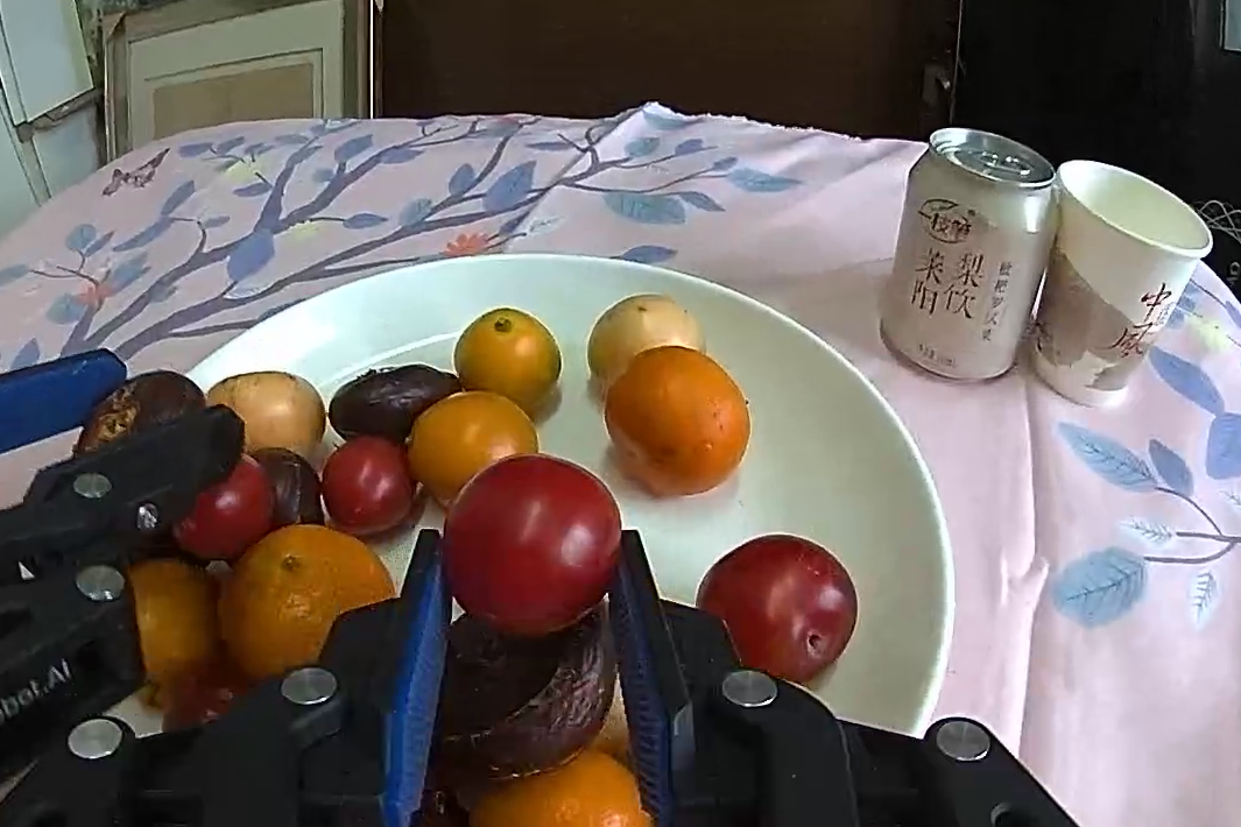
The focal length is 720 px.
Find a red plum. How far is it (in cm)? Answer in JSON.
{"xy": [534, 559], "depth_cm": 10.8}
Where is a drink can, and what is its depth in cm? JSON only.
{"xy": [971, 271], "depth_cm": 22.9}
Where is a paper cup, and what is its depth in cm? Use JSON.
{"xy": [1116, 295], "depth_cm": 20.1}
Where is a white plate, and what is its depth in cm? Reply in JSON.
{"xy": [901, 464], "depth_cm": 18.8}
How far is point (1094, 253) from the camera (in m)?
0.203
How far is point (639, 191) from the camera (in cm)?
39.6
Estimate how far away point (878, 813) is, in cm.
6.3
